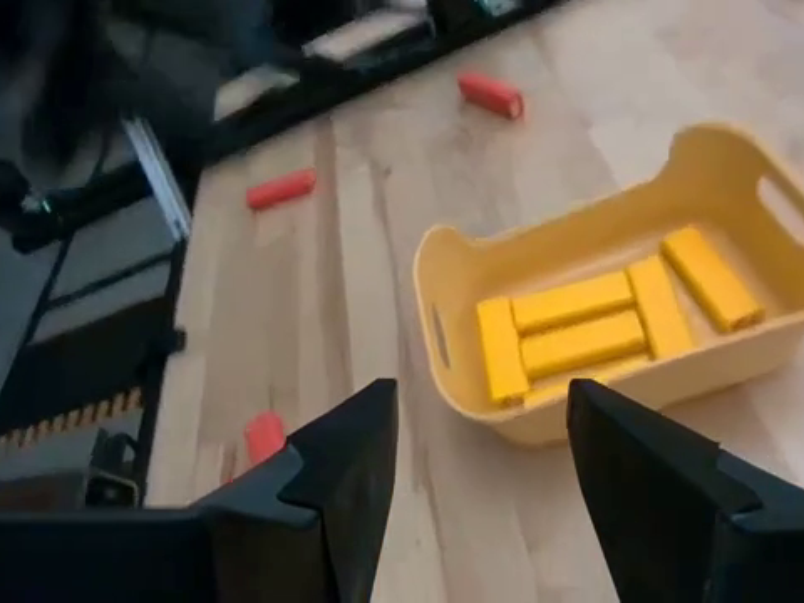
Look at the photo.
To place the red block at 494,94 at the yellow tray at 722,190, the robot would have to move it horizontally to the right in the image.
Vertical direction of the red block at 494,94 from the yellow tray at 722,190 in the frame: up
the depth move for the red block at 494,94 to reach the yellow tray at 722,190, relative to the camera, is closer
